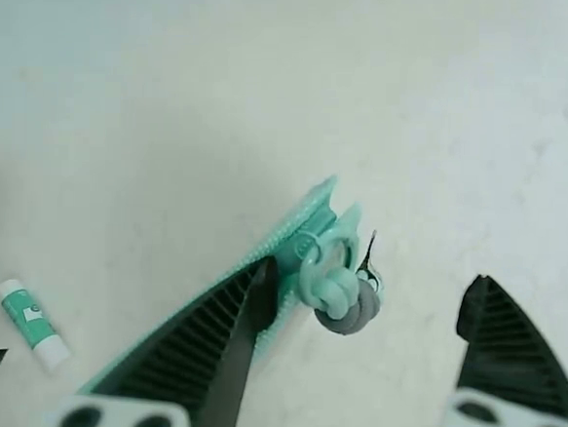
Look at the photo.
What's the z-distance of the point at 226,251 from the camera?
about 300 mm
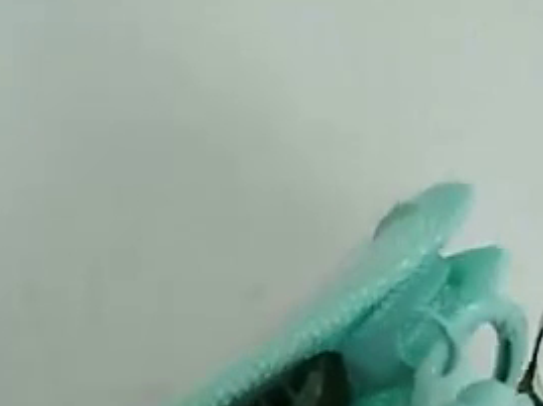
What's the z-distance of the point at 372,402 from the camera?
about 143 mm
